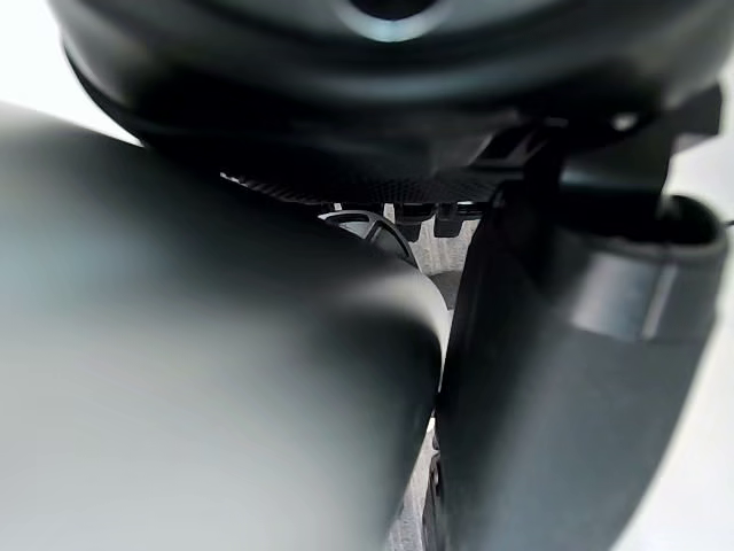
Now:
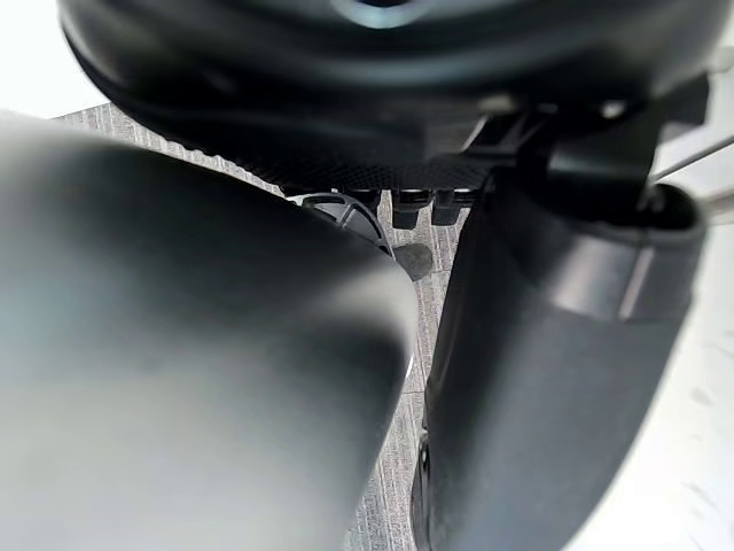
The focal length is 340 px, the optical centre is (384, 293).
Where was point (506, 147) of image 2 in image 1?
on the gripper
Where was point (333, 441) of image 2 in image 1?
out of view
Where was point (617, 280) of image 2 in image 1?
moved
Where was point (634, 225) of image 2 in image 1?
on the gripper
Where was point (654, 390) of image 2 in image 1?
moved
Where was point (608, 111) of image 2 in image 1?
moved
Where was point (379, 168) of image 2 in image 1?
on the gripper
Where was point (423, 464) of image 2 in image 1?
on the gripper
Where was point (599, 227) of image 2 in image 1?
on the gripper
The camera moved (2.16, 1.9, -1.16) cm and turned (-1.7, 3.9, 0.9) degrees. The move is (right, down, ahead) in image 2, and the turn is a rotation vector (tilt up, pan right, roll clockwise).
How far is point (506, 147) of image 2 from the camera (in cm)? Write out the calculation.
Same point in image 1: it moves with the camera, so can't triangulate
Depth: about 5.4 cm
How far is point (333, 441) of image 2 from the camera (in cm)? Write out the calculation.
Same point in image 1: out of view, so can't triangulate
Depth: about 6.2 cm
